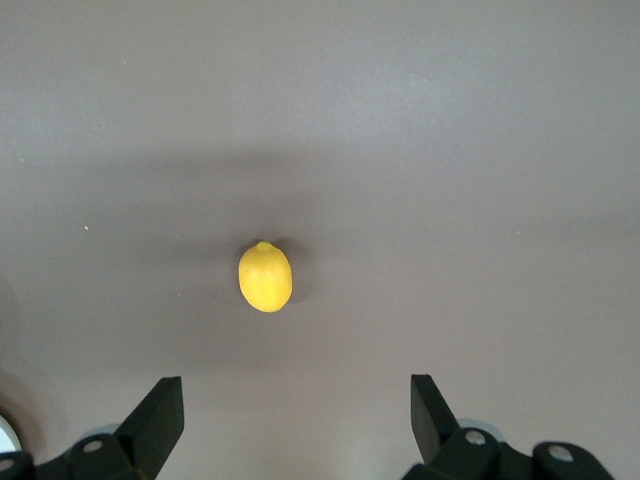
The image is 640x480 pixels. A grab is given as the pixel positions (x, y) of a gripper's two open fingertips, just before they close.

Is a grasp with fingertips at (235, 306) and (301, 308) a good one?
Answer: No

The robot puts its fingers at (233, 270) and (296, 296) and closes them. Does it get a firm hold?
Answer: Yes

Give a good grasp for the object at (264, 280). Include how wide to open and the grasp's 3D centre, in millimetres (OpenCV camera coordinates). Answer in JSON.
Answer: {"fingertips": [[233, 275], [300, 275]], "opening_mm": 84, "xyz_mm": [-69, 43, 487]}

